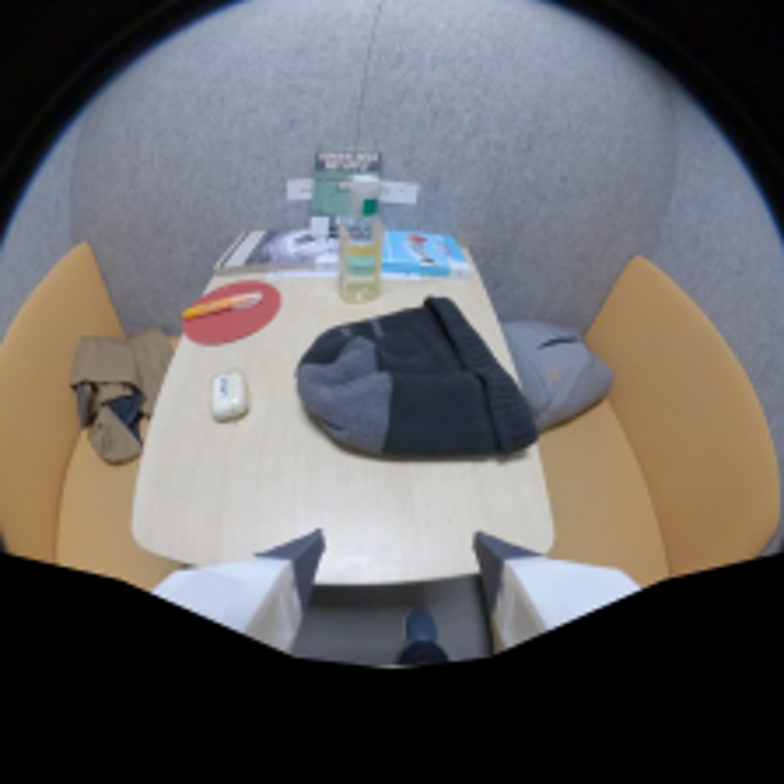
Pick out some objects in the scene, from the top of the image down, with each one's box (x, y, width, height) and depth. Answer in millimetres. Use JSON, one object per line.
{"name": "green sign", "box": [312, 150, 70, 74], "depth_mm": 537}
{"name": "clear plastic bottle", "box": [340, 175, 45, 129], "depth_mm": 389}
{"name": "magazine", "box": [214, 228, 126, 48], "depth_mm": 546}
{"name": "blue book", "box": [382, 231, 90, 45], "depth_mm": 568}
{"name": "red round coaster", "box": [182, 280, 98, 66], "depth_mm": 404}
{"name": "dark gray beanie", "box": [298, 298, 241, 157], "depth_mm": 314}
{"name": "gray bag", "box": [504, 322, 108, 108], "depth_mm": 625}
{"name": "white earbud case", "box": [210, 371, 38, 49], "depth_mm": 298}

